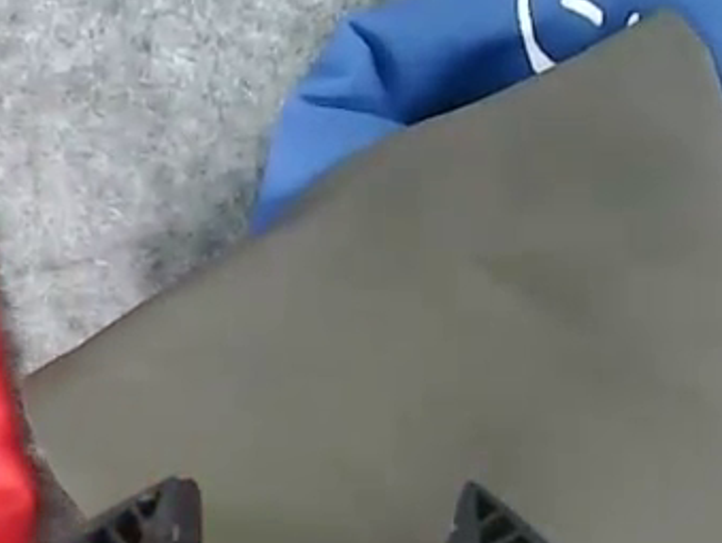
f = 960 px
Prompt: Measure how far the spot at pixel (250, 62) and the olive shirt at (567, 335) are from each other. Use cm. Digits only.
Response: 9.3

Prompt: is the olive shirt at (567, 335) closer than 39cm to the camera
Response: Yes.

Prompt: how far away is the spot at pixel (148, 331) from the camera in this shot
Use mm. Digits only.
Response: 185

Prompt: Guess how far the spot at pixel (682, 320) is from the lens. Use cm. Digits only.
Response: 20.9

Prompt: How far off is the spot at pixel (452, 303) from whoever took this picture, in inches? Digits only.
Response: 7.7

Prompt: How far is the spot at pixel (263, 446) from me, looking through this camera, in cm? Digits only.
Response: 19.2

